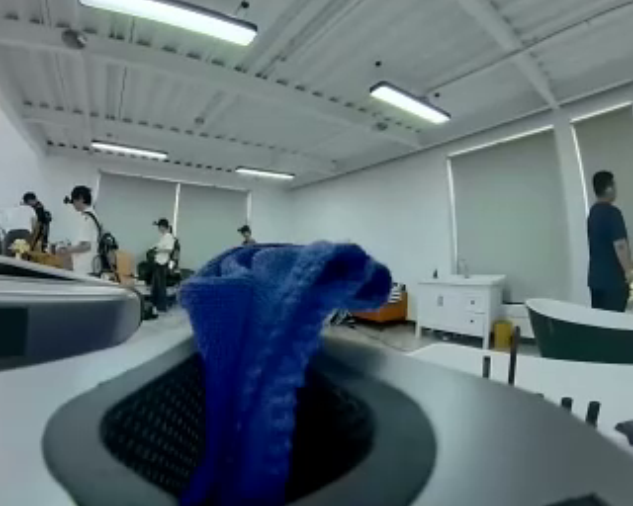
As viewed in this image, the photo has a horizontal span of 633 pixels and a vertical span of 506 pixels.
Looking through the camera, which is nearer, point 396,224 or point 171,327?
point 171,327

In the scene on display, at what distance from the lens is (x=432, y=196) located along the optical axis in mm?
4519

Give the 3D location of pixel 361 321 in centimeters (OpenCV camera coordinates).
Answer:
(69.6, 105.8, 483.7)

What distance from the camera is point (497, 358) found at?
5.290 feet

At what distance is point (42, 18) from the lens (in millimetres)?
1291

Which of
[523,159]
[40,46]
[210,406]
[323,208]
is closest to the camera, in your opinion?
[210,406]

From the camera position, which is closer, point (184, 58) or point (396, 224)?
point (184, 58)

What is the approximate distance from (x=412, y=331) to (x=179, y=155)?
15.629ft

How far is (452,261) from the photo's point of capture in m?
4.325

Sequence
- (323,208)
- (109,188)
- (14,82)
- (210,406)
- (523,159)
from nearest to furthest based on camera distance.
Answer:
(210,406) < (14,82) < (523,159) < (109,188) < (323,208)

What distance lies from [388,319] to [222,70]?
400.4 centimetres

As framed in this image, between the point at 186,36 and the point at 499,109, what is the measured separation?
384.1 cm

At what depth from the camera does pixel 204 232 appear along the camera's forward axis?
18.585 feet

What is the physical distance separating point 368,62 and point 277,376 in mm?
3116

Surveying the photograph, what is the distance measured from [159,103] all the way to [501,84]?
4120mm

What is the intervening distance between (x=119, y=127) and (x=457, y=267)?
529.3 centimetres

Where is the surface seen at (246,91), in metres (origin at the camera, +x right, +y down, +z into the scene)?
(-0.645, -1.562, 2.590)

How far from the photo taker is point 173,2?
1.256 m

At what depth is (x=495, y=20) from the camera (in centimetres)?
176.7

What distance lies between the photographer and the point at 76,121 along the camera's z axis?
119.28 inches

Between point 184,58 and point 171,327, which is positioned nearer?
point 184,58

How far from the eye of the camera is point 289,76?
270.8cm

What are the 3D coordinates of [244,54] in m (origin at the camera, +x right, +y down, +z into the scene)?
(-0.601, -1.800, 2.290)
